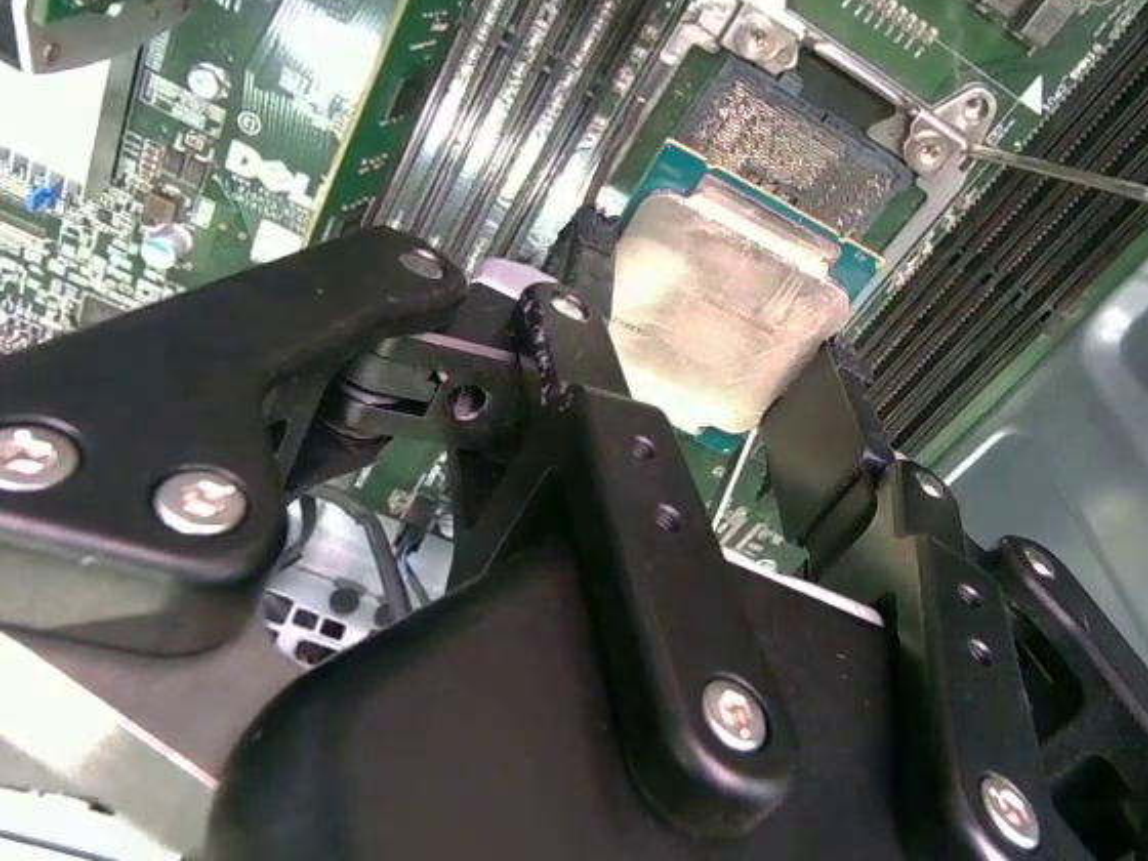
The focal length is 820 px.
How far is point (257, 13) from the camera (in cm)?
17.1
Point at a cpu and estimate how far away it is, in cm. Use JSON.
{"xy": [724, 288], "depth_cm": 14.3}
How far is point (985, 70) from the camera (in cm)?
17.5
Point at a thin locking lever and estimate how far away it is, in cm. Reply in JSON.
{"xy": [1108, 185], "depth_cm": 14.1}
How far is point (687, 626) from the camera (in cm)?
6.7
